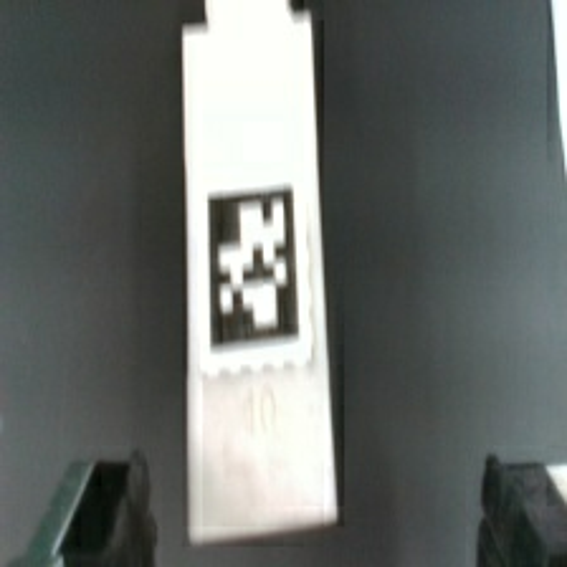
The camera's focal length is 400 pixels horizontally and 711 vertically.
- I want to know how far the white table leg at pixel <259, 279> is from the camera.
- The camera sees the white table leg at pixel <259, 279> at a depth of 9.0 centimeters.
- Judging from the image, how far is the spot at <102, 51> from the white table leg at pixel <259, 279>?
- The distance separating the spot at <102, 51> and the white table leg at pixel <259, 279> is roughly 7.7 centimeters.
- distance camera the spot at <140, 279>
- The spot at <140, 279> sits 12.0 centimeters from the camera.
- Would you say the spot at <41, 267> lies more than 8 centimeters from where the camera is?
- yes
- Give the depth of the spot at <522, 297> relative to the camera.
- The z-distance from the camera to the spot at <522, 297> is 11.8 centimeters.
